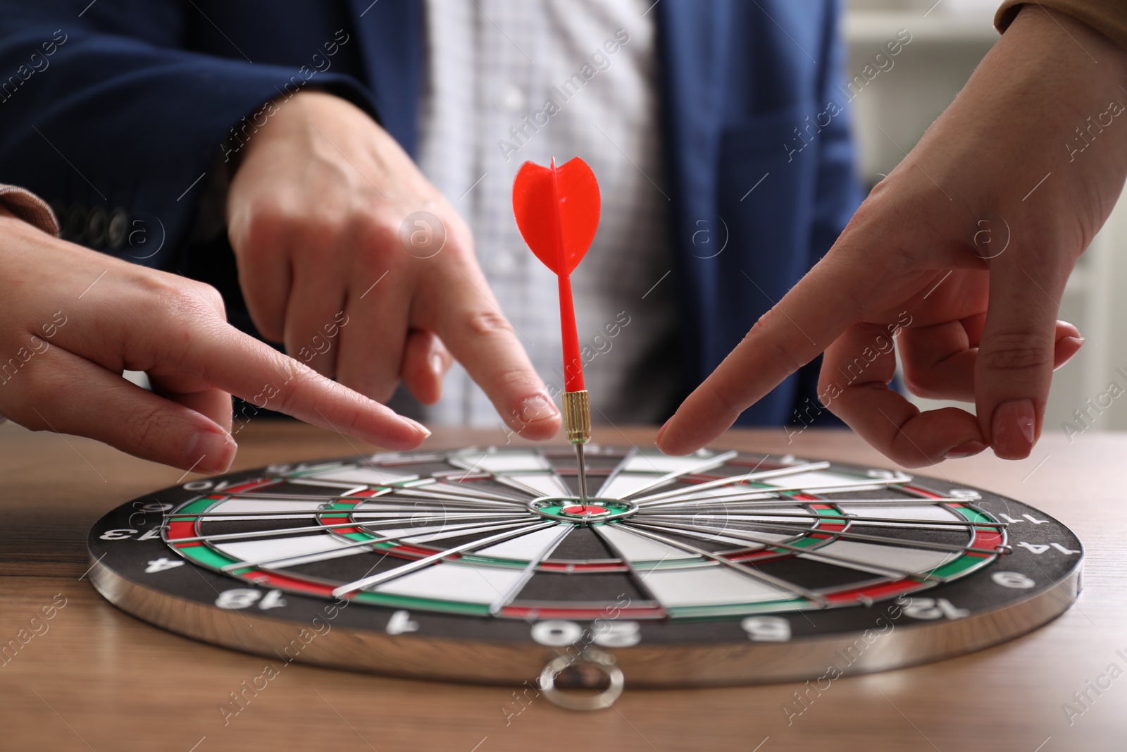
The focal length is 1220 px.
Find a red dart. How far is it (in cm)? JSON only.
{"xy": [561, 248], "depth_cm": 59.9}
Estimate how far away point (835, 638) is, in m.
0.433
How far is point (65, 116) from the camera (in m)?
0.869
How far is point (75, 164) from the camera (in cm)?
86.0
